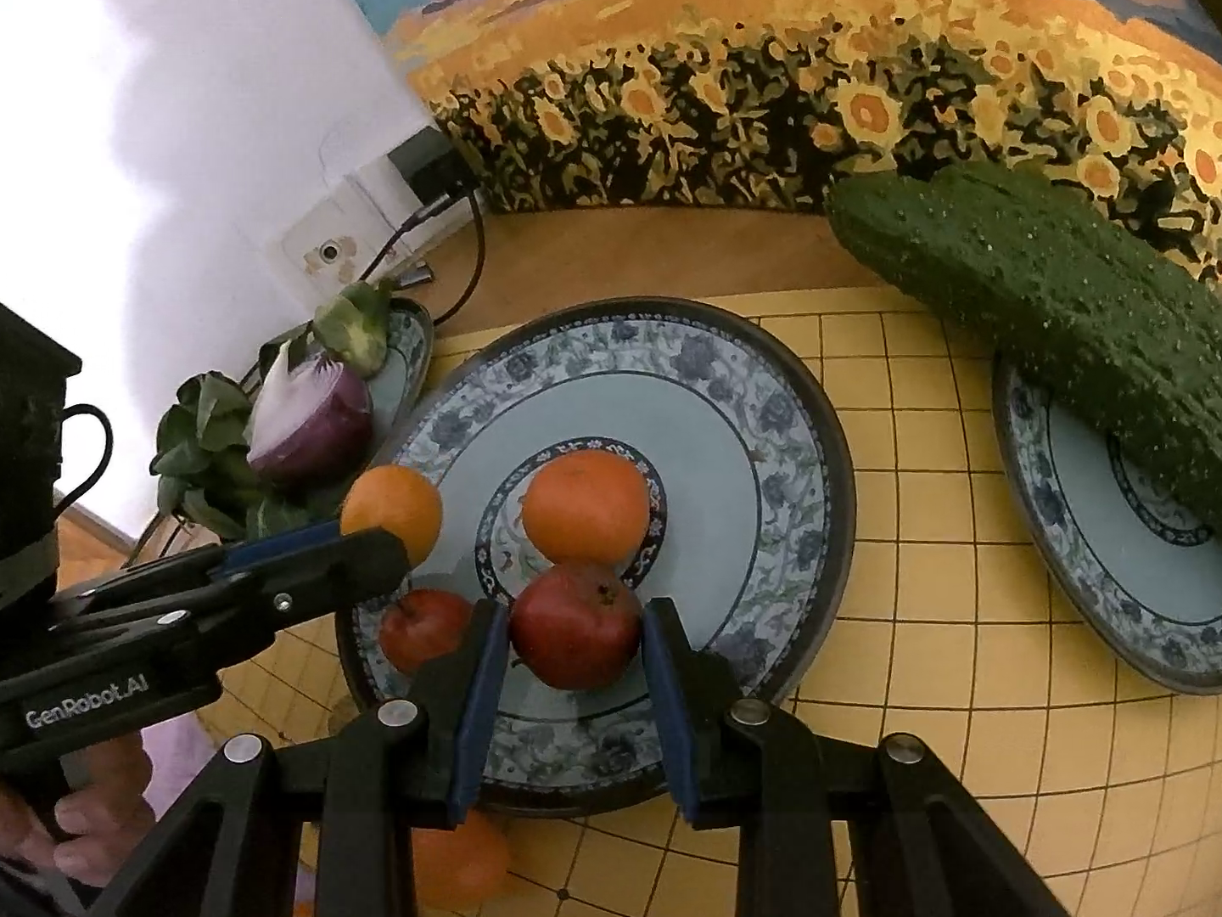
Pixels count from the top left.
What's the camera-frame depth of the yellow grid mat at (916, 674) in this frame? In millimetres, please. 103 millimetres.
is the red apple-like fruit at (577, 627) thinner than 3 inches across Yes.
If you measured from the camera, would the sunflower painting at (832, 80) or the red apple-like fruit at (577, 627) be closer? The red apple-like fruit sits closer.
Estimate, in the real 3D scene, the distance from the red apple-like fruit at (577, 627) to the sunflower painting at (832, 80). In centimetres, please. ~22 centimetres
